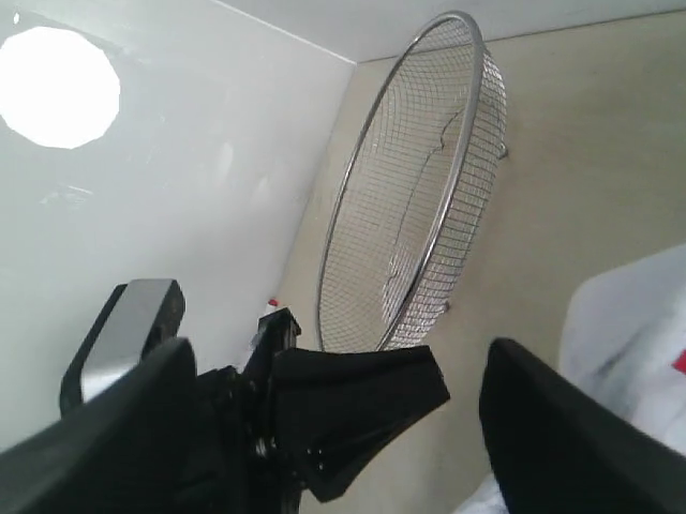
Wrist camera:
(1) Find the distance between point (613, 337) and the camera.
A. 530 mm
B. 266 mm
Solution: B. 266 mm
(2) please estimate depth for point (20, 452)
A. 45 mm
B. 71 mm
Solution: B. 71 mm
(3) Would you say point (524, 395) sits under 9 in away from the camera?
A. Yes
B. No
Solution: A. Yes
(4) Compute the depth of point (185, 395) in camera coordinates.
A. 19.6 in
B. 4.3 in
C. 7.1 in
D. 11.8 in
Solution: B. 4.3 in
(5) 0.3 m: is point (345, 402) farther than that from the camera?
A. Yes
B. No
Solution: B. No
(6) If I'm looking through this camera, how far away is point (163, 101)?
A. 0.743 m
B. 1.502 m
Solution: A. 0.743 m
